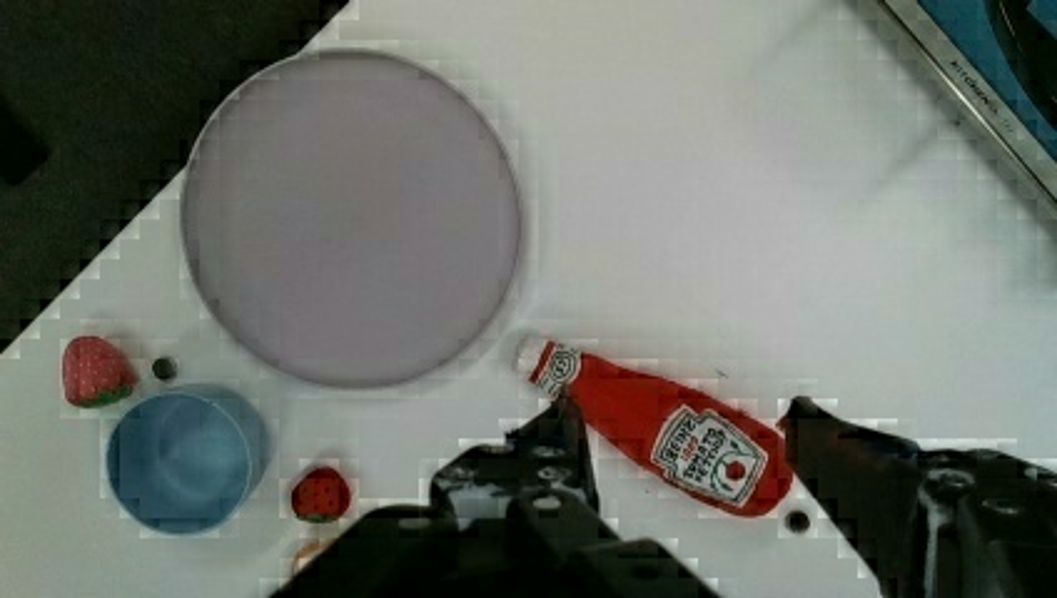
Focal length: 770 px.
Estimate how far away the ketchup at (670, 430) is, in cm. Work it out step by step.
Actual size ~ 21.2 cm
Edges: (519, 355), (789, 490)
Size in the image = sqrt((789 - 519)**2 + (490 - 355)**2) = 302 px
Depth = focal length * actual size / size in the image = 770 * 21.2 / 302 = 54.1 cm
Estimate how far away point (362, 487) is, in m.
0.574
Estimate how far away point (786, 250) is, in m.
0.578
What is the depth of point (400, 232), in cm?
57.3
